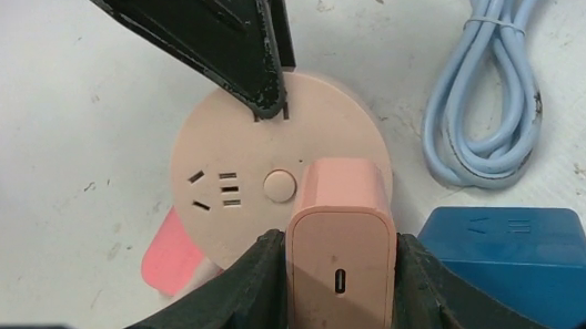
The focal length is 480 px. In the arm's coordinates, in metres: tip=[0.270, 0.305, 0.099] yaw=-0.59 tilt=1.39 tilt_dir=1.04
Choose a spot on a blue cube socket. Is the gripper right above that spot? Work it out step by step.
Blue cube socket: at (514, 249)
Going straight down, the gripper lands at: (339, 240)
Offset right in the picture ≈ 0.052 m
Offset up in the picture ≈ 0.000 m
Picture right, in the arm's axes = (cos(yaw), sin(yaw)) = (cos(-0.59), sin(-0.59)) = (0.831, -0.556)
Picture up, in the arm's axes = (-sin(yaw), cos(yaw)) = (0.556, 0.831)
Move = offset right × picture right + offset up × picture up = 0.052 × (0.831, -0.556) + 0.000 × (0.556, 0.831) = (0.043, -0.029) m
New position = tip + move = (0.270, 0.305) + (0.043, -0.029) = (0.313, 0.276) m
Length of the move = √(0.043² + (-0.029)²) = 0.052 m
Lined up (within 0.02 m)? 0.052 ≥ 0.02, so no
